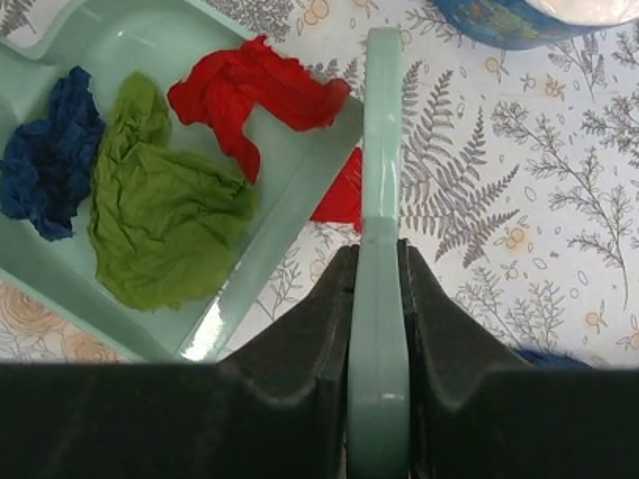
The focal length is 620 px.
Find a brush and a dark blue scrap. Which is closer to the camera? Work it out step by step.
Brush: pixel (382, 157), depth ~ 15.4 cm
Dark blue scrap: pixel (49, 157), depth ~ 25.3 cm
Depths: 15.4 < 25.3
Closer: brush
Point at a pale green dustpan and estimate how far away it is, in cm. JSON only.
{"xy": [90, 16], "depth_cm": 25.1}
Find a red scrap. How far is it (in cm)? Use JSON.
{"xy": [252, 96], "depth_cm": 25.4}
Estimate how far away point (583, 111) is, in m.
0.388
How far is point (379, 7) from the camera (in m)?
0.357
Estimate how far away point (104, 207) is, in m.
0.245
